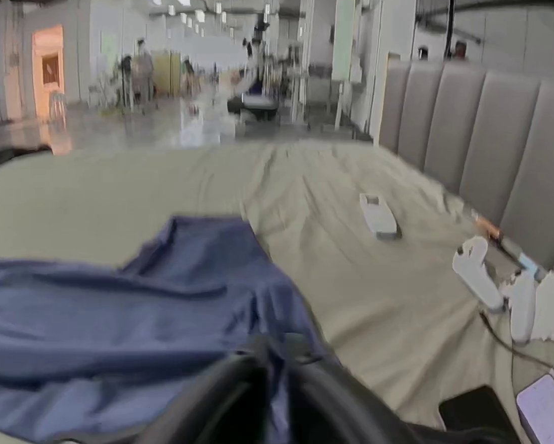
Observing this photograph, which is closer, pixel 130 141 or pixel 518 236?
pixel 518 236

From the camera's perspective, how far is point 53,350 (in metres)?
0.23

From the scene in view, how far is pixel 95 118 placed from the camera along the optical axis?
4531 millimetres

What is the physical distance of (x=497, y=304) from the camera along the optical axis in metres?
0.30

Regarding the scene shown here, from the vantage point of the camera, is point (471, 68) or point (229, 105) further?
point (229, 105)

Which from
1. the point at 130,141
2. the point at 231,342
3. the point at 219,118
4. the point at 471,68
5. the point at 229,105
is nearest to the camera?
the point at 231,342

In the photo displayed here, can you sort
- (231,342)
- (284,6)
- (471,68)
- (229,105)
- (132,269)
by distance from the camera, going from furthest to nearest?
(284,6) > (229,105) > (471,68) > (132,269) > (231,342)

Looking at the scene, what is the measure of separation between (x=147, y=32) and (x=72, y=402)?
8.10 metres

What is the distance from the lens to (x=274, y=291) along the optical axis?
0.33 meters

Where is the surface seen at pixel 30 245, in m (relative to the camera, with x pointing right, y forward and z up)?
(-0.428, 0.374, -0.044)

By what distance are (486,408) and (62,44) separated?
843.7 centimetres

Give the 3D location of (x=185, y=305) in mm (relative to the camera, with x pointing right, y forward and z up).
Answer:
(-106, 312, -97)

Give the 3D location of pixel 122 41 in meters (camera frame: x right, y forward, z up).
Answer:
(-3.997, 5.700, 4.620)

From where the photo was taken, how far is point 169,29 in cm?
585.0

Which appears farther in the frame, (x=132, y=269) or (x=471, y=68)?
(x=471, y=68)

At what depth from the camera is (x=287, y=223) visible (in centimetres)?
49.6

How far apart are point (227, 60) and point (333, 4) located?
2955 mm

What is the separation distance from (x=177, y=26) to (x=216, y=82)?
1935 millimetres

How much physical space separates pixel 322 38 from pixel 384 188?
219.45 inches

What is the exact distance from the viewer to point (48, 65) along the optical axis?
488.6cm

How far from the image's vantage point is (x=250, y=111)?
3719 mm

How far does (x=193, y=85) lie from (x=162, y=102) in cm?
107.8

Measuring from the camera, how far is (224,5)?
586.9 cm
